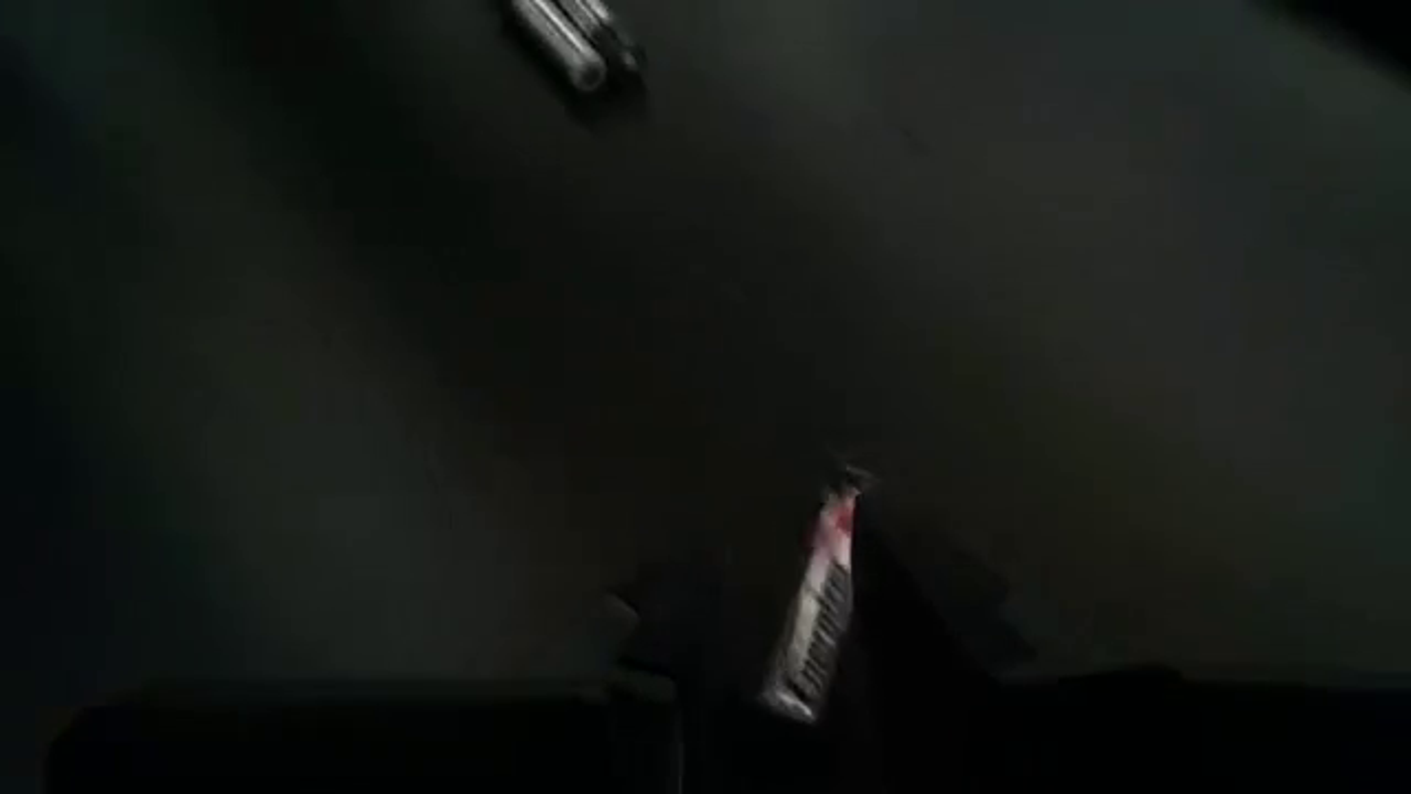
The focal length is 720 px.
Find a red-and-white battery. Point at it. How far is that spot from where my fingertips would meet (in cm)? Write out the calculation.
Where the fingertips would meet: pixel (781, 524), depth ≈ 10.9 cm
Red-and-white battery: pixel (814, 607), depth ≈ 12.6 cm
Forward = object depth - fingertip depth = 12.6 - 10.9 = 1.7 cm
Right of the fingertips ≈ 0.7 cm
Down from the fingertips ≈ 1.8 cm
Straight-line distance = sqrt(forward^2 + right^2 + down^2) = sqrt(1.7^2 + 0.7^2 + 1.8^2) = 2.6 cm
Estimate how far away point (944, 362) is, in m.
0.150
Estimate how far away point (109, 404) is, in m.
0.136
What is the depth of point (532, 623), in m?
0.123
